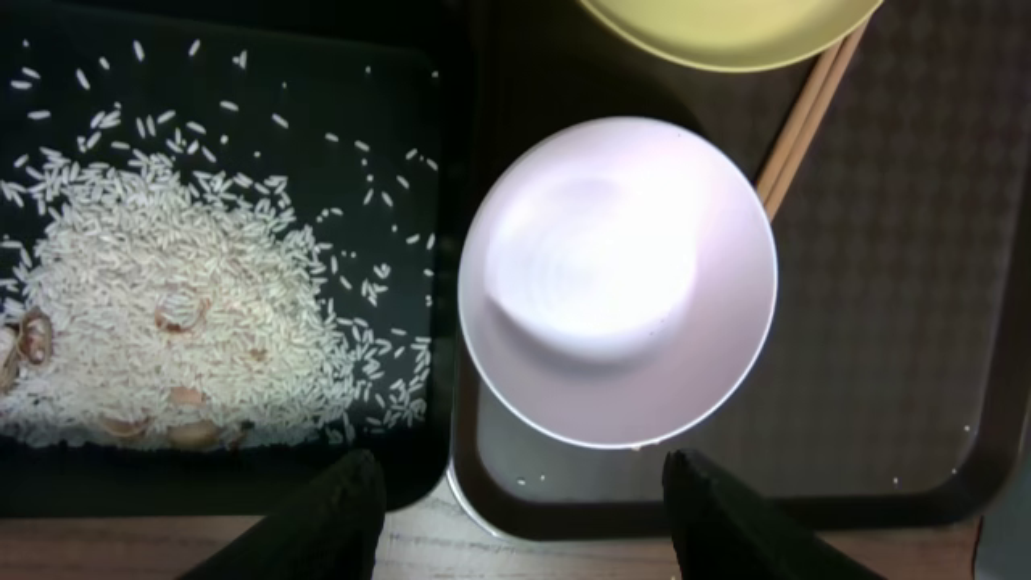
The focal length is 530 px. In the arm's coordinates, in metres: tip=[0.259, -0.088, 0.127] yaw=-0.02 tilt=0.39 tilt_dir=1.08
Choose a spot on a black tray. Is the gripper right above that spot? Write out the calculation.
Black tray: pixel (322, 65)
Going straight down, the gripper lands at: (468, 356)
Offset right in the picture ≈ -0.053 m
Offset up in the picture ≈ 0.109 m
Picture right, in the arm's axes = (cos(yaw), sin(yaw)) = (cos(-0.02), sin(-0.02)) = (1.000, -0.020)
Picture up, in the arm's axes = (-sin(yaw), cos(yaw)) = (0.020, 1.000)
Move = offset right × picture right + offset up × picture up = -0.053 × (1.000, -0.020) + 0.109 × (0.020, 1.000) = (-0.051, 0.110) m
New position = tip + move = (0.259, -0.088) + (-0.051, 0.110) = (0.208, 0.022) m
Distance to move = √((-0.051)² + 0.110²) = 0.121 m
Lined up (within 0.02 m)? 0.121 ≥ 0.02, so no
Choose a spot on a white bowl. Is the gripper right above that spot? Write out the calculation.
White bowl: pixel (621, 276)
Going straight down, the gripper lands at: (468, 356)
Offset right in the picture ≈ 0.071 m
Offset up in the picture ≈ 0.025 m
Picture right, in the arm's axes = (cos(yaw), sin(yaw)) = (cos(-0.02), sin(-0.02)) = (1.000, -0.020)
Picture up, in the arm's axes = (-sin(yaw), cos(yaw)) = (0.020, 1.000)
Move = offset right × picture right + offset up × picture up = 0.071 × (1.000, -0.020) + 0.025 × (0.020, 1.000) = (0.071, 0.024) m
New position = tip + move = (0.259, -0.088) + (0.071, 0.024) = (0.330, -0.064) m
Distance to move = √(0.071² + 0.024²) = 0.075 m
Lined up (within 0.02 m)? 0.075 ≥ 0.02, so no
